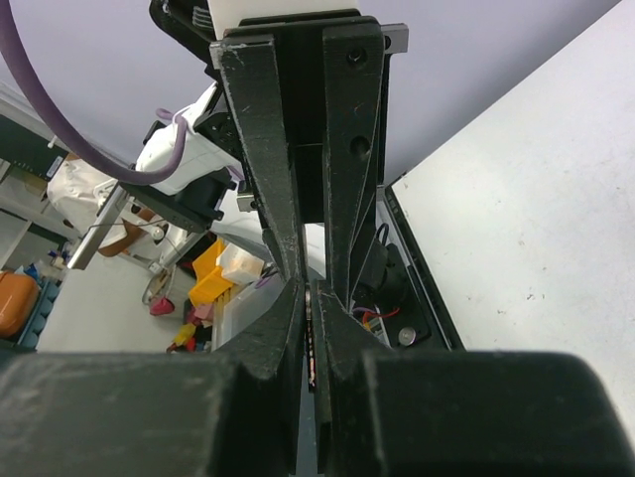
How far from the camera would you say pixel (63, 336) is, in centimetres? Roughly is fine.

Pixel (63, 336) sits about 214 cm away.

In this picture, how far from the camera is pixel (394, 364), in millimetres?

Maybe 34 mm.

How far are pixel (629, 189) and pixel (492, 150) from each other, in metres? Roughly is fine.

About 0.22 m, straight-line.

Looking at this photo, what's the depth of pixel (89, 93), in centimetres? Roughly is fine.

The camera is 64 cm from pixel (89, 93).

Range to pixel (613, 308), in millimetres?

429 mm.

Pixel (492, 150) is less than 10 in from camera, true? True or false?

False.

